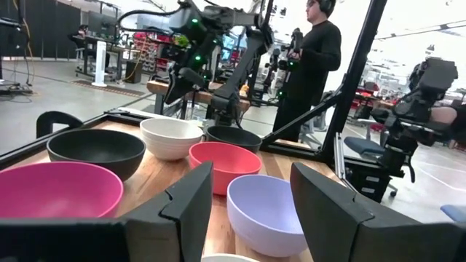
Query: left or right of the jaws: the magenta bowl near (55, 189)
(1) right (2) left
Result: 2
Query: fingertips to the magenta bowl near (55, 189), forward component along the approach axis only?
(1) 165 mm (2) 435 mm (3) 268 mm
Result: 1
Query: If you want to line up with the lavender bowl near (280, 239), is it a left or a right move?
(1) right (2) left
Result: 1
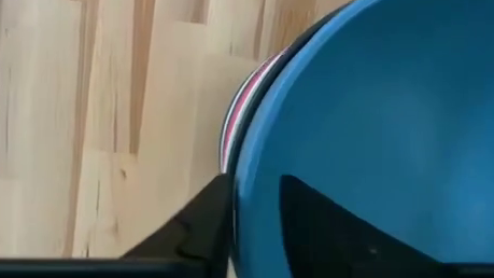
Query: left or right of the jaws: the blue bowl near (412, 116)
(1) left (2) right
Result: 2
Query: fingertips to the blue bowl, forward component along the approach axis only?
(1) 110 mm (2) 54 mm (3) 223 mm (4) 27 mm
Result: 2
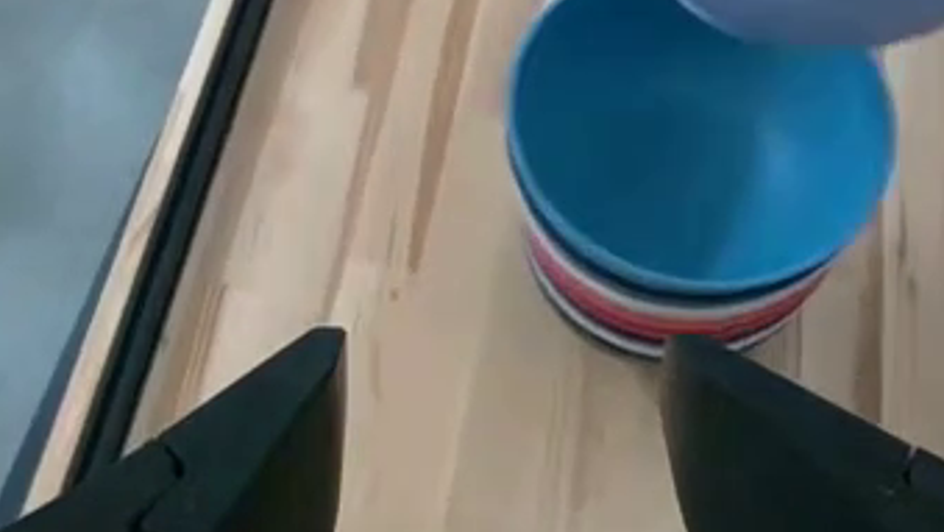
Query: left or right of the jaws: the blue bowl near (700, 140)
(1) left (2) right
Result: 2
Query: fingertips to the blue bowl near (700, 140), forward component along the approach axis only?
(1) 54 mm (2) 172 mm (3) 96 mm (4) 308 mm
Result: 4
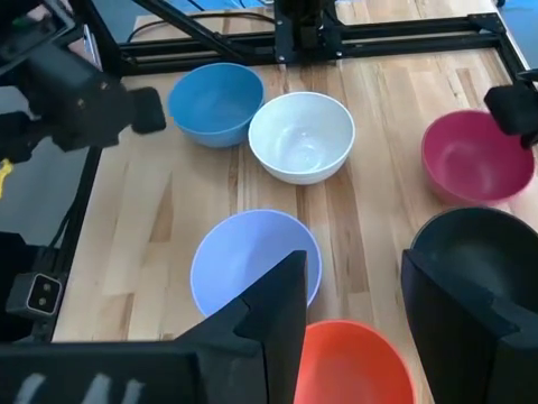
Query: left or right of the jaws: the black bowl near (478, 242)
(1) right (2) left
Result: 1
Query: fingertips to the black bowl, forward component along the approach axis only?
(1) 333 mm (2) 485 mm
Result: 1
